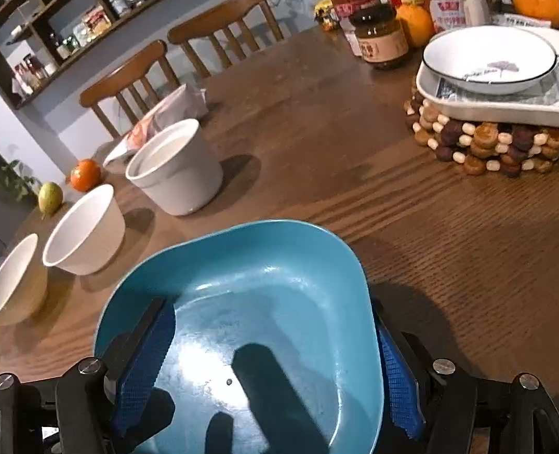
- Give a pixel on a white pot, and its distance along the optical axis in meters.
- (177,170), 0.25 m
- Taking 0.3 m as the threshold, is the round white dish at (491,66) beyond it from the camera? (Y/N)
- N.
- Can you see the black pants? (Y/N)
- N.
- The point at (239,174) is further than the point at (507,222) by how much?
- Approximately 0.15 m.
- What distance separates the point at (348,298) from the camera?
- Somewhere near 0.12 m.
